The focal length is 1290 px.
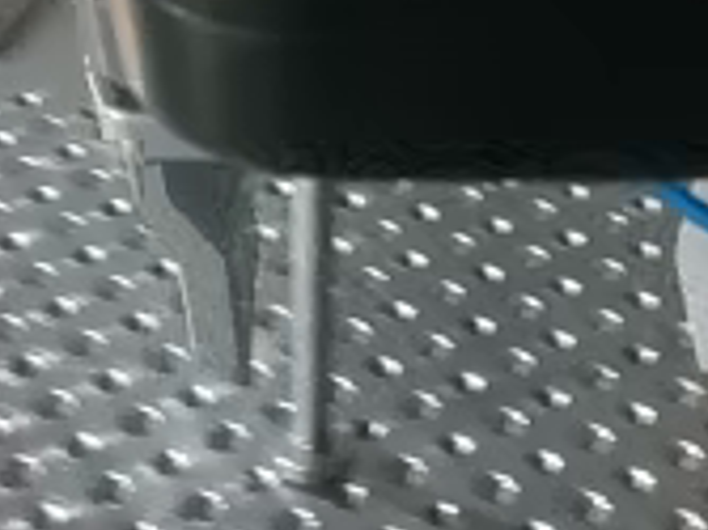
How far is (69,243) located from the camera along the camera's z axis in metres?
0.33

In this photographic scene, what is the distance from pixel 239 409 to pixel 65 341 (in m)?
0.05

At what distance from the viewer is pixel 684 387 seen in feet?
1.00

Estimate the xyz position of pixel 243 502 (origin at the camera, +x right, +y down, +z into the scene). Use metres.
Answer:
(-0.023, 0.051, 0.274)

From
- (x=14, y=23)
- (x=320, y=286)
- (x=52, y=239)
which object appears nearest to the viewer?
(x=320, y=286)

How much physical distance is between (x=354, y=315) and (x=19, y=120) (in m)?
0.12

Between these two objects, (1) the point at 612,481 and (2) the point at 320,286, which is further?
(1) the point at 612,481

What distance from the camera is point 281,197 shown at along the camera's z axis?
1.150 ft

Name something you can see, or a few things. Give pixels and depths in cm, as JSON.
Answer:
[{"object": "thin post", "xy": [311, 324], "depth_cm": 25.3}]

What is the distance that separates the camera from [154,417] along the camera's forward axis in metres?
0.29

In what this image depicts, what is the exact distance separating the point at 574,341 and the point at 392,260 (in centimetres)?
5.2

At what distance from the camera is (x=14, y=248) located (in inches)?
13.18

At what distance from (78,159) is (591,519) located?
174 millimetres

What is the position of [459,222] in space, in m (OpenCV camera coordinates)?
(0.029, -0.011, 0.346)

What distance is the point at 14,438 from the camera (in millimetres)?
284

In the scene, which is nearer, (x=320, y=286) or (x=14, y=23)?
(x=320, y=286)

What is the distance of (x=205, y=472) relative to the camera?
279 mm

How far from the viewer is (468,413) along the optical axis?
11.58 inches
